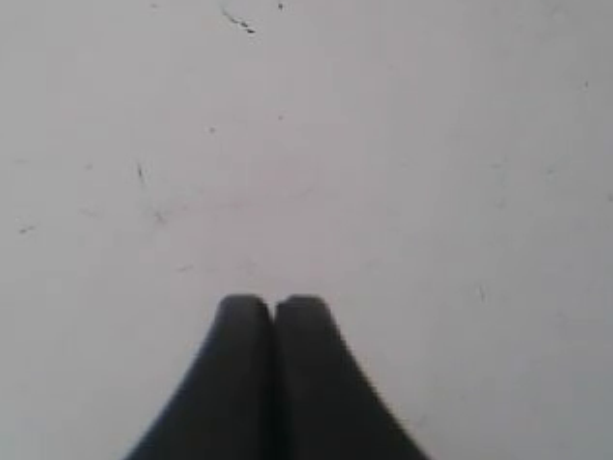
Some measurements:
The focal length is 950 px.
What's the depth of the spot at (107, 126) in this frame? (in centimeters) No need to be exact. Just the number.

28

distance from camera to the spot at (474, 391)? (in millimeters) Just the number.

238

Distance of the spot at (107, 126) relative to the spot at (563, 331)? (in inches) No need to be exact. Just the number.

5

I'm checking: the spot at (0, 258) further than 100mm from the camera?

Yep.

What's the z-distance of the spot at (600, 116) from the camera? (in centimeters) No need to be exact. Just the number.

30

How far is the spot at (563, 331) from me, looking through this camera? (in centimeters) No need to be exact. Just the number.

25

